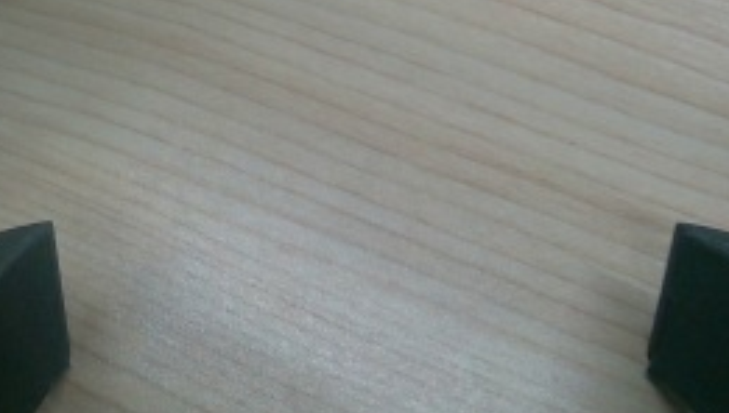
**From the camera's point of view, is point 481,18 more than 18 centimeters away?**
No

